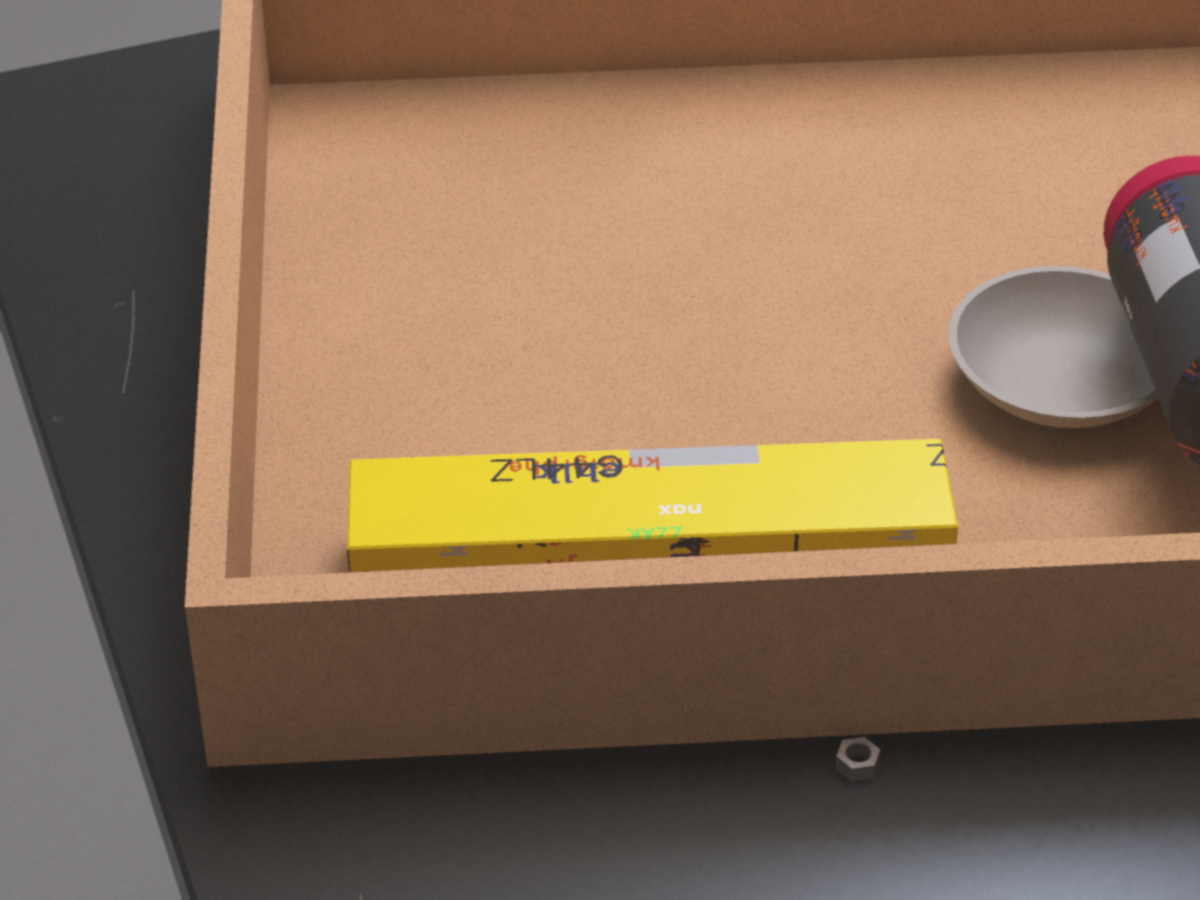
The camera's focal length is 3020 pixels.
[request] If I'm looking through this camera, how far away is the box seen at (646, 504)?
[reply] Approximately 104 cm.
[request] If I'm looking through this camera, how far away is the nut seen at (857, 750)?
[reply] Approximately 100 cm.
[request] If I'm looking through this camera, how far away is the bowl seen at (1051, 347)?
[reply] Approximately 115 cm.
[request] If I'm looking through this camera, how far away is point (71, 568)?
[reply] Approximately 212 cm.
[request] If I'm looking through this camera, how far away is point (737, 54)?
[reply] Approximately 129 cm.
